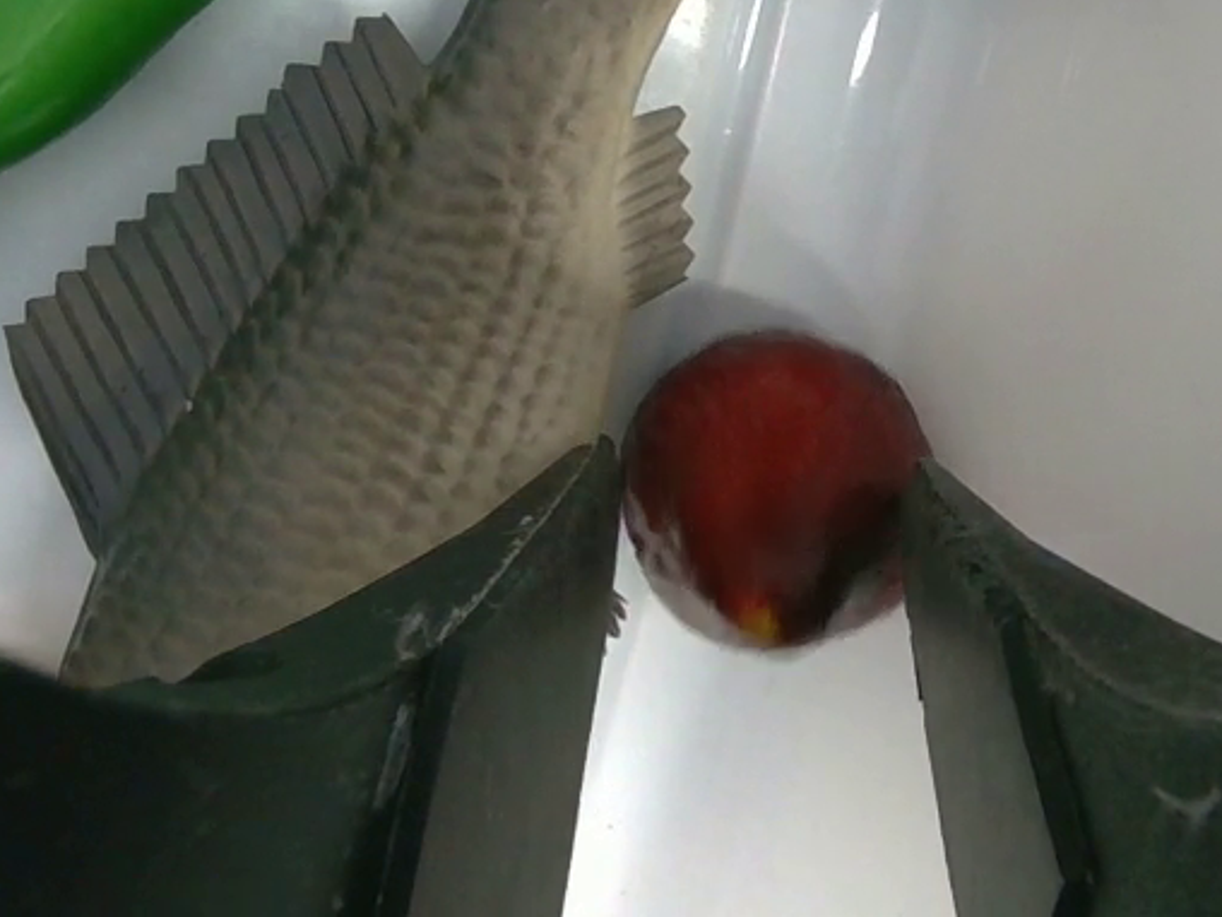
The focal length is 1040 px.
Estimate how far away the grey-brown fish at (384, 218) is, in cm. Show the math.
Real span ≈ 5.6 cm
Edges: (264, 115), (602, 404)
Span in pixels = sqrt((602 - 264)^2 + (404 - 115)^2) = 445 px
Distance from the camera = focal length * real span / span in pixels = 1040 * 5.6 / 445 = 13.1 cm
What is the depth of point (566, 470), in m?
0.135
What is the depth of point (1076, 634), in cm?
8.3
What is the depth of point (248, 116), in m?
0.128
